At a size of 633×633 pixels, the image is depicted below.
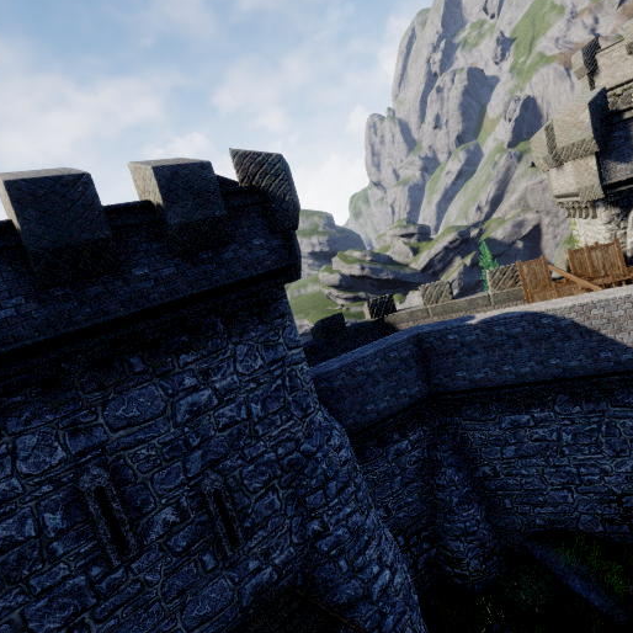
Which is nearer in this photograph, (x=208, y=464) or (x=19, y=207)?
(x=19, y=207)

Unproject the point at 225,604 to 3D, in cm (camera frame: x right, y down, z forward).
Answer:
(-217, 683, 922)

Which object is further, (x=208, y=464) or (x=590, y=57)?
(x=590, y=57)

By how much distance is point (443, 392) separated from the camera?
51.1ft

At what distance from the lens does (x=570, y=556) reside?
1517cm

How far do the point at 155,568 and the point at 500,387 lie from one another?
12.6 meters

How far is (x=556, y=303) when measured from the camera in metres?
14.0

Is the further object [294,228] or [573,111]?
[573,111]

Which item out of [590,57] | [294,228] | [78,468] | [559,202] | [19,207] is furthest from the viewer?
[590,57]

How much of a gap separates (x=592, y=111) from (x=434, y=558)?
18.6 m

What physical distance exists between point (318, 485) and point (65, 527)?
6.03m

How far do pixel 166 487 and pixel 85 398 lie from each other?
265cm

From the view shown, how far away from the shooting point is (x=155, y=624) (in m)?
8.20

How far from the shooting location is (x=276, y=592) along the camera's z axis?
1011cm

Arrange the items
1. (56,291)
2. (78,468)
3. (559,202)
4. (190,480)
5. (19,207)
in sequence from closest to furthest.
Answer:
(19,207), (56,291), (78,468), (190,480), (559,202)

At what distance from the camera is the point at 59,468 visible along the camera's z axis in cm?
726

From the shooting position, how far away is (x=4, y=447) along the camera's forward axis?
6749mm

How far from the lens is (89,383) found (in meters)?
7.65

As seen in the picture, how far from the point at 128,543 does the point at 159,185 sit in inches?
288

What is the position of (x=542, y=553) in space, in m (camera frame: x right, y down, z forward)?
(8.78, 9.27, 15.79)

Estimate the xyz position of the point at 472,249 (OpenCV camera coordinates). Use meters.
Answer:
(28.09, -12.18, 73.18)

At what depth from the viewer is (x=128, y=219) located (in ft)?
25.6

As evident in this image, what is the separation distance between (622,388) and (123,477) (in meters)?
15.9
